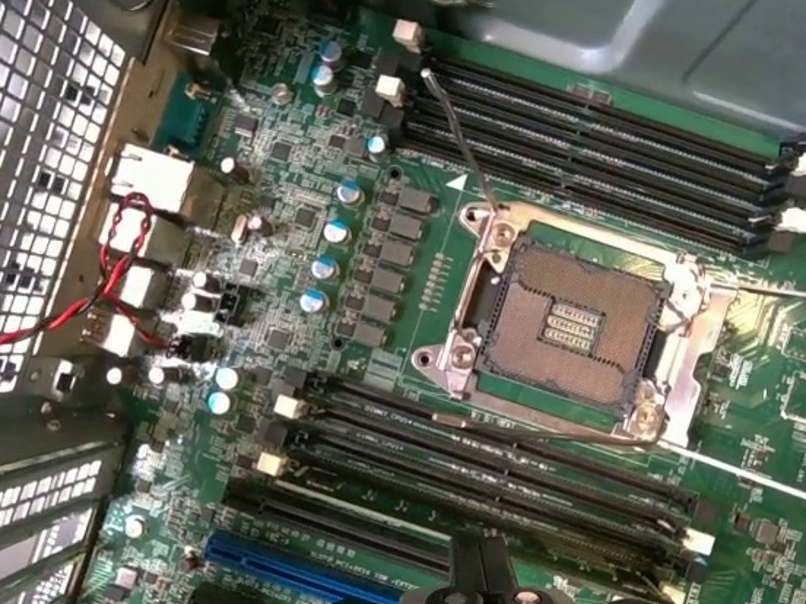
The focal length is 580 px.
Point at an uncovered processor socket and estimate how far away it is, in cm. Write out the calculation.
Position in the image: (574, 324)
Opposite edges: (497, 303), (649, 351)
Span in pixels = sqrt((649 - 497)^2 + (351 - 303)^2) = 159 px
True span ≈ 5.8 cm
Distance from the camera = focal length * true span / span in pixels = 580 * 5.8 / 159 = 21.2 cm
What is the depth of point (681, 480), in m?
0.211
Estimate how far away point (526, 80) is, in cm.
21.0
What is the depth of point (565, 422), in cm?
21.1
